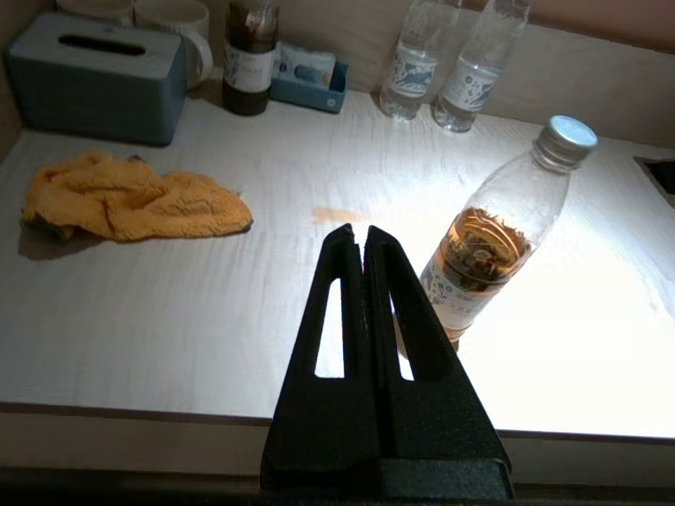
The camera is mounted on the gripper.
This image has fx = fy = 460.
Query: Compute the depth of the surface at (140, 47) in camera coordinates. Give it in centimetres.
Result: 50.6 centimetres
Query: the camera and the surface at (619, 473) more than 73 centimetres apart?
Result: no
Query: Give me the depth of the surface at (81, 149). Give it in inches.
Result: 19.9 inches
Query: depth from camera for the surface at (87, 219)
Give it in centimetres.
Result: 40.9 centimetres
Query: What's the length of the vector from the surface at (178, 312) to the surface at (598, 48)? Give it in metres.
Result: 0.703 metres
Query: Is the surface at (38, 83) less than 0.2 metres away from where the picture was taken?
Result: no
